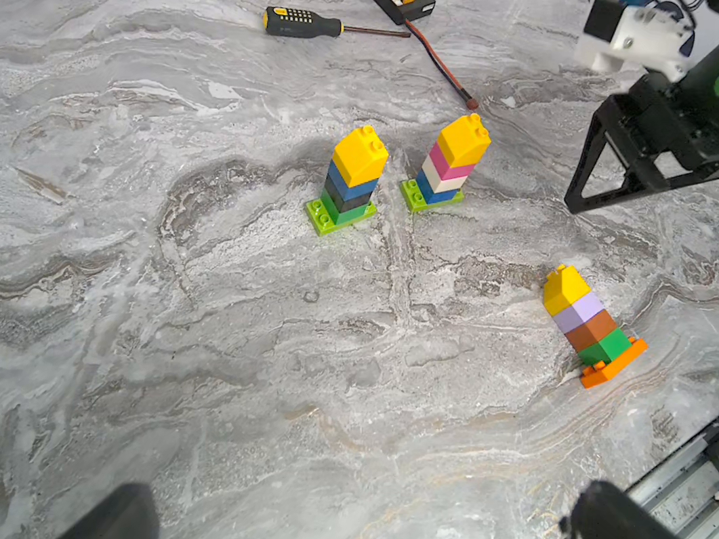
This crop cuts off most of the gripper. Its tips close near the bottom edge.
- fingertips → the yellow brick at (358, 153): 0.30 metres
